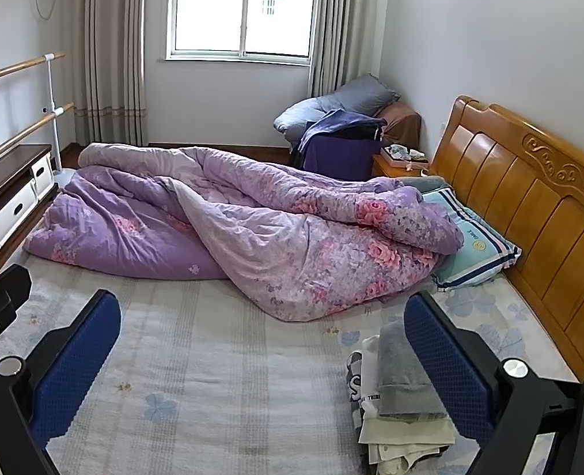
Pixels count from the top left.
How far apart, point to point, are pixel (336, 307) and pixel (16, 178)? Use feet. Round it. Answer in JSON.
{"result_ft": 7}

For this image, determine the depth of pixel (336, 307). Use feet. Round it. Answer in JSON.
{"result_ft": 4}

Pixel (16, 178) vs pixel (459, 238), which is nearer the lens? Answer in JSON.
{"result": "pixel (459, 238)"}

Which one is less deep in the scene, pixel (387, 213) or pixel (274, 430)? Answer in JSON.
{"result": "pixel (274, 430)"}

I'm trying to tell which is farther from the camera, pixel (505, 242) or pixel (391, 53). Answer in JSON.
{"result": "pixel (391, 53)"}

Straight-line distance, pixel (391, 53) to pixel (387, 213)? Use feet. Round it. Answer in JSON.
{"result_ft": 8}

